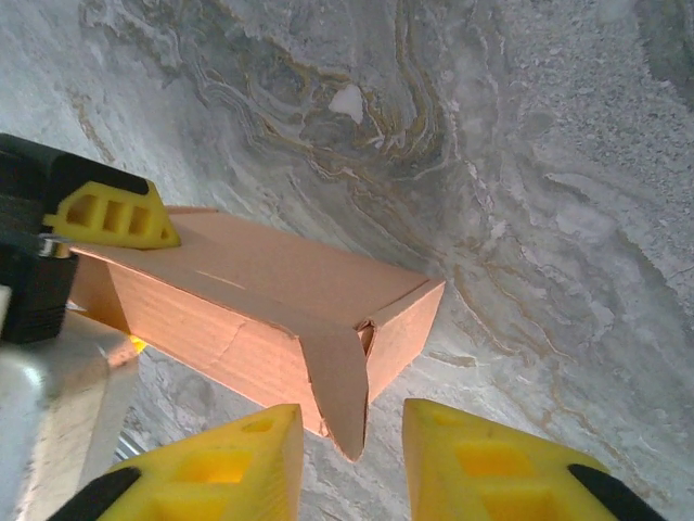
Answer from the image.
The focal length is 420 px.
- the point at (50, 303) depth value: 0.07 meters.
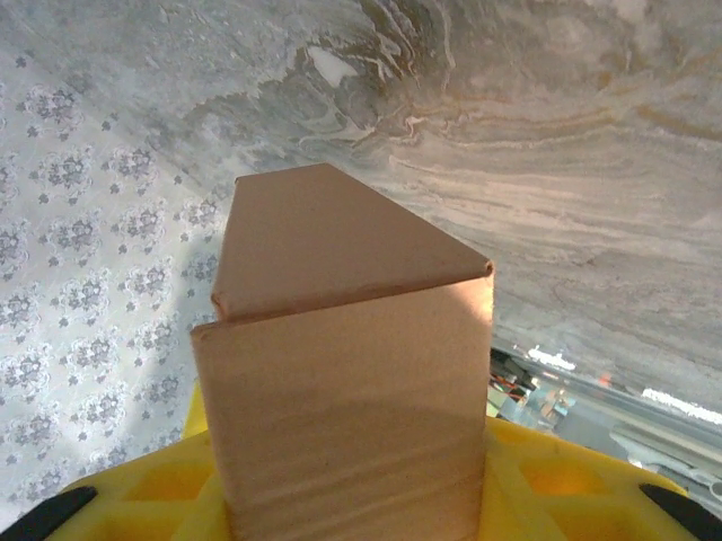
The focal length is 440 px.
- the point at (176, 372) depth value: 0.69 meters.
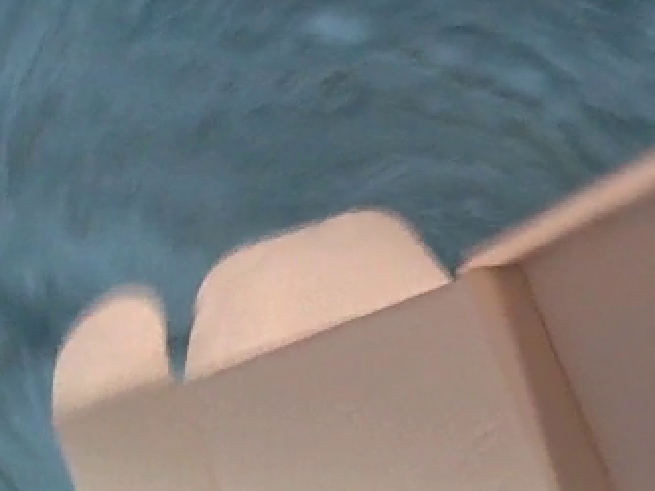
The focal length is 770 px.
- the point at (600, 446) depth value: 0.28 meters.
